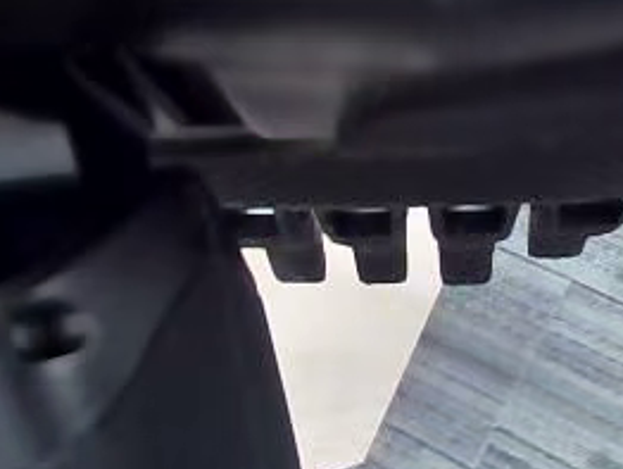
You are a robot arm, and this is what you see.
Operator: What's the distance from my viewpoint to the surface at <179, 417>? Round it. Spell it out.
Robot: Six centimetres.
Operator: distance from camera to the surface at <341, 136>? Round it. Spell it out.
Robot: Seven centimetres.
Operator: So how far away from us is the surface at <443, 339> in this picture? Round it. Spell it out.
Robot: Sixty centimetres.
Operator: The surface at <586, 182> is how far from the camera? Round it. Spell it out.
Robot: Nine centimetres.
Operator: Please report the distance between the lens and the surface at <193, 379>. Round it. Spell it out.
Robot: Six centimetres.
